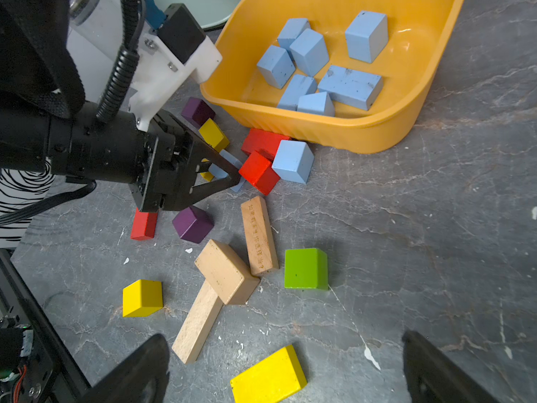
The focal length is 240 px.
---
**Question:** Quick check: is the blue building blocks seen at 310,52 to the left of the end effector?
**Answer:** Nope

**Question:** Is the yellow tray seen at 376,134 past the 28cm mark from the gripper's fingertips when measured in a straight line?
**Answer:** Nope

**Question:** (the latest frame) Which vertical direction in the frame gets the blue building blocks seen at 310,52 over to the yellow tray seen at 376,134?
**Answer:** down

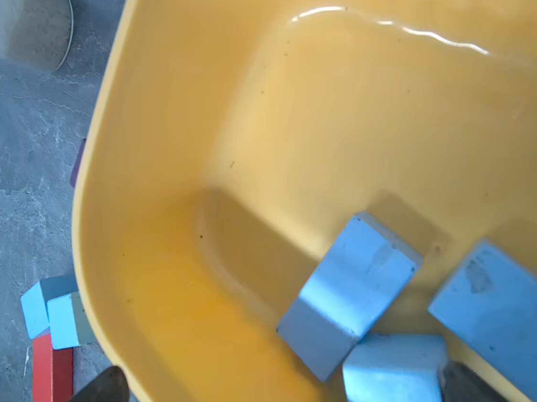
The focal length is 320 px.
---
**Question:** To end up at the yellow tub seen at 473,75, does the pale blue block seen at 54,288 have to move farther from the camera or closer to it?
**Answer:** closer

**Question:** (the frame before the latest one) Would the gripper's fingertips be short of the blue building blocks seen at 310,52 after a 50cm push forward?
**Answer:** Nope

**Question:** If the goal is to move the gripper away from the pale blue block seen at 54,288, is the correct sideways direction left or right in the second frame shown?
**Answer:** right

